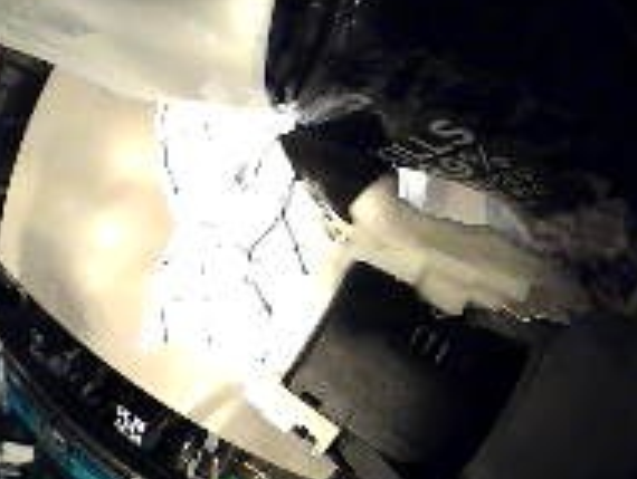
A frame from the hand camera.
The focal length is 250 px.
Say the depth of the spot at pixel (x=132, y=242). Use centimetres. Approx. 25.1 cm.
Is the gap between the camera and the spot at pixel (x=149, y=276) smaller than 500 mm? Yes.
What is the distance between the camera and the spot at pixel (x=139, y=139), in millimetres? Approx. 268 mm.
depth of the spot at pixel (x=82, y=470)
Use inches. Approx. 6.5 in.
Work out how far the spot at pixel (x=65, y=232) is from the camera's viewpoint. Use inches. Approx. 10.0 in.
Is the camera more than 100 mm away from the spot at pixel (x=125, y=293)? Yes.
